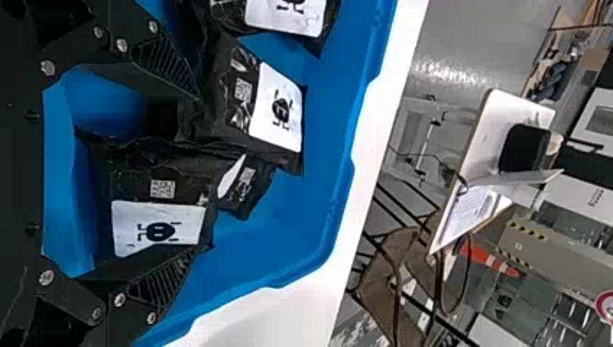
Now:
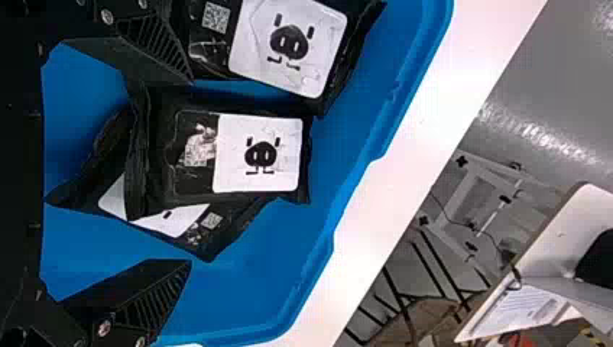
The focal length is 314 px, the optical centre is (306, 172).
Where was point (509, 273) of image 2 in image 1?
[456, 182]
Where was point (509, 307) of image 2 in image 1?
[461, 211]
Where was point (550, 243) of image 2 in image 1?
[478, 148]
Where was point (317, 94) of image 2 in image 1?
[318, 33]
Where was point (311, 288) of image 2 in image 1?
[343, 208]
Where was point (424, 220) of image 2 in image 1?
hidden
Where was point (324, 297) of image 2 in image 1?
hidden
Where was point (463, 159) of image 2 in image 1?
hidden
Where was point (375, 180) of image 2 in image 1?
hidden
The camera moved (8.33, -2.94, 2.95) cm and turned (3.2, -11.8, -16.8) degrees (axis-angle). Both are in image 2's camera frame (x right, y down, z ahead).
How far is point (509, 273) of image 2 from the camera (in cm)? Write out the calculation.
In image 1: (456, 182)
Lens distortion: small
Without the rotation = (456, 182) rotated by (-3.2, 11.8, 16.8) degrees = (532, 261)
Shift in x = 532 − 509 = 23 px
Pixels from centre = 532 − 306 = 226 px
Depth = (focal length × move right − pixels from centre × move ahead) / shift = (314 × 8.33 − 226 × 2.95) / 23 = (2615.62 − 666.7) / 23 = 1948.92 / 23 = 84.7 cm
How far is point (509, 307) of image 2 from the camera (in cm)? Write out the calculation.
In image 1: (461, 211)
Lens distortion: small
Without the rotation = (461, 211) rotated by (-3.2, 11.8, 16.8) degrees = (529, 295)
Shift in x = 529 − 509 = 20 px
Pixels from centre = 529 − 306 = 223 px
Depth = (focal length × move right − pixels from centre × move ahead) / shift = (314 × 8.33 − 223 × 2.95) / 20 = (2615.62 − 657.85) / 20 = 1957.77 / 20 = 97.9 cm
